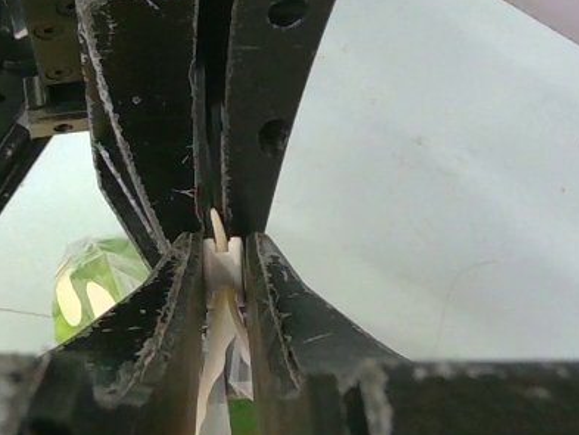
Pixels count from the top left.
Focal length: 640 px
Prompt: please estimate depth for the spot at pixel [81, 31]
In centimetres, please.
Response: approximately 11.3cm

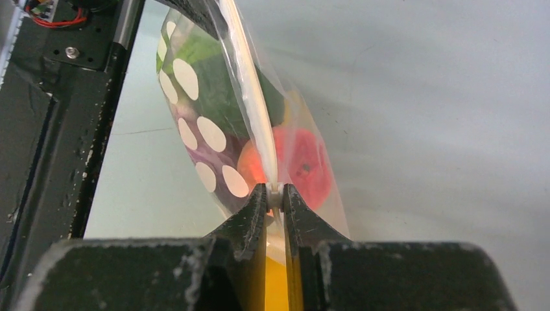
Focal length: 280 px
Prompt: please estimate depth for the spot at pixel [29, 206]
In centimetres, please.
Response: approximately 33.4cm

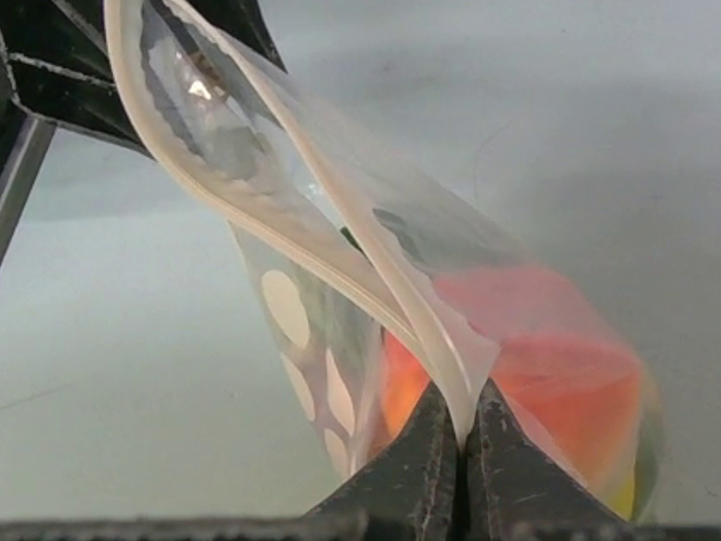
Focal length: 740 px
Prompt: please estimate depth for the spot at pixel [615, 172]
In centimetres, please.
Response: approximately 44.3cm

